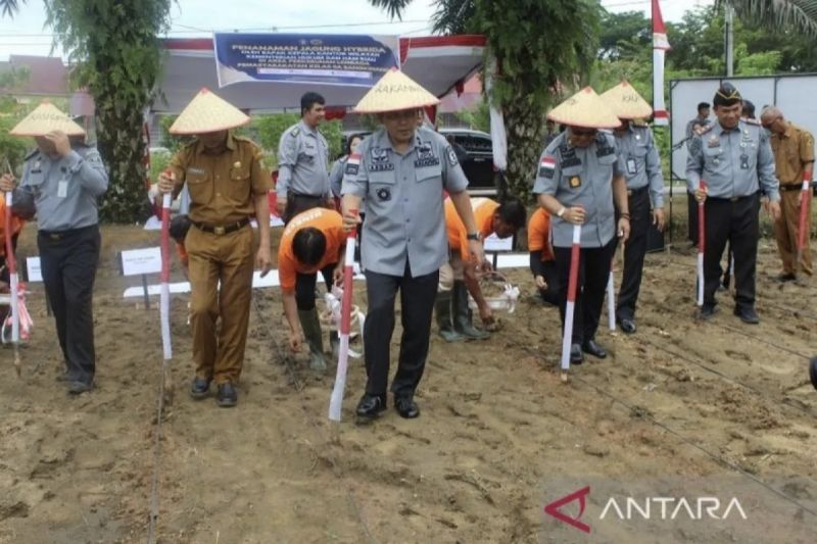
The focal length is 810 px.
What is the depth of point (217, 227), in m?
4.449
